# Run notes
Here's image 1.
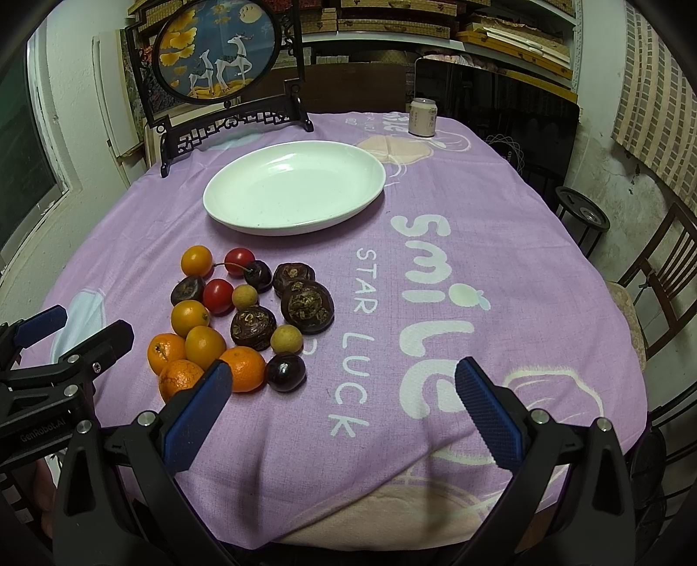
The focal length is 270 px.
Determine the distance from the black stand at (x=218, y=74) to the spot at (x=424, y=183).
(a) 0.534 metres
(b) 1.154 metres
(a) 0.534 metres
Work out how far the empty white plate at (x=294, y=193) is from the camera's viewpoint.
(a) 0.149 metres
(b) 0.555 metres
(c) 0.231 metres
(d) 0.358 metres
(d) 0.358 metres
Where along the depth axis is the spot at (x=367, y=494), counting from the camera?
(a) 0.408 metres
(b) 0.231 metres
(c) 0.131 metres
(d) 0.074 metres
(c) 0.131 metres
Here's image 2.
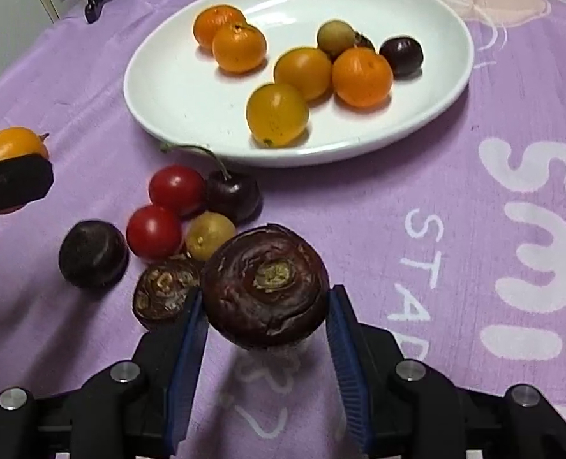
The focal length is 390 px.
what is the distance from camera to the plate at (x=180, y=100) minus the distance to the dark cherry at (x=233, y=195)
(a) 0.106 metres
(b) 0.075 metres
(b) 0.075 metres
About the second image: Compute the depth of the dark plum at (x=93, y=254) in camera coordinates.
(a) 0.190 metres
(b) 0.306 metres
(a) 0.190 metres
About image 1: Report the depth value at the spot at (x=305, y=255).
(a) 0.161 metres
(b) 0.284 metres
(b) 0.284 metres
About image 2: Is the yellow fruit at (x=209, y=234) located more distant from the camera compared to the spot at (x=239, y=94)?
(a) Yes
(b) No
(b) No
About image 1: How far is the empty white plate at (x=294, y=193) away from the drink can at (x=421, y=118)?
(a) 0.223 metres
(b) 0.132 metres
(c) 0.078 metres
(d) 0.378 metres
(d) 0.378 metres
